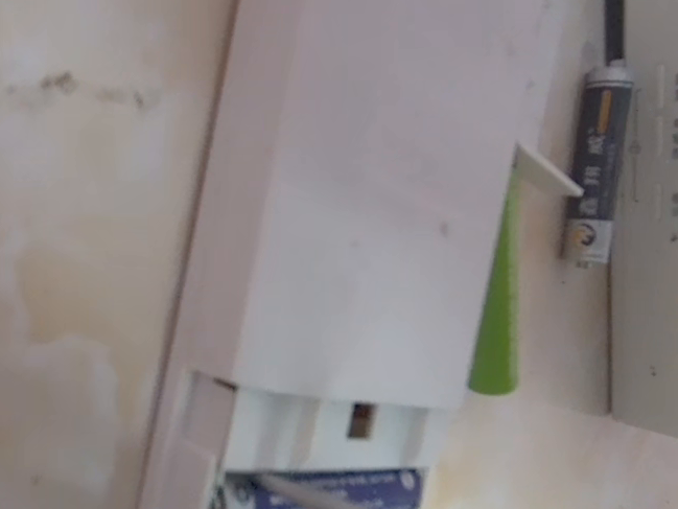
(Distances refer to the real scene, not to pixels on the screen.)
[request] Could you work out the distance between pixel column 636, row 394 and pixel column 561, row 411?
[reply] ~33 mm
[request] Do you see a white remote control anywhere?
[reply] Yes
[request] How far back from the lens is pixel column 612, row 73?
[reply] ~179 mm
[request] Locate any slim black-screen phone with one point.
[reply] Slim black-screen phone not visible
